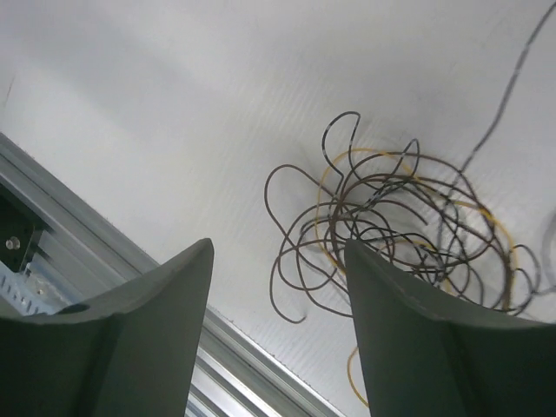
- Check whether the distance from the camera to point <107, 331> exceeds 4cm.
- yes
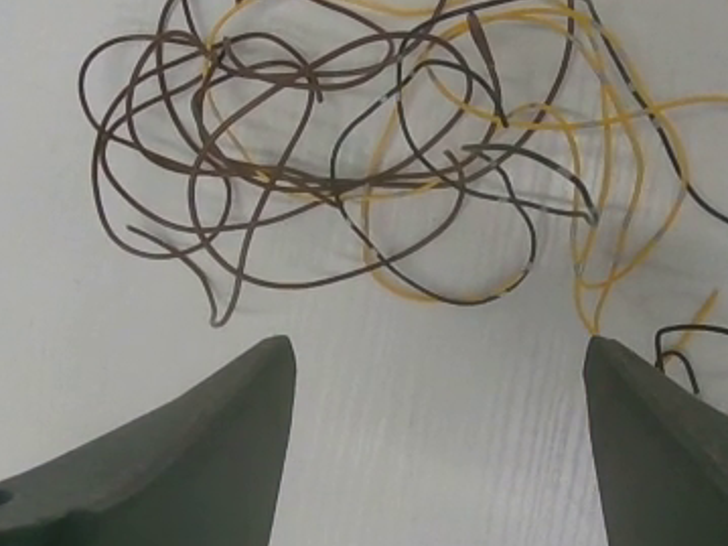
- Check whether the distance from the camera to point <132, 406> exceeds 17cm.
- yes
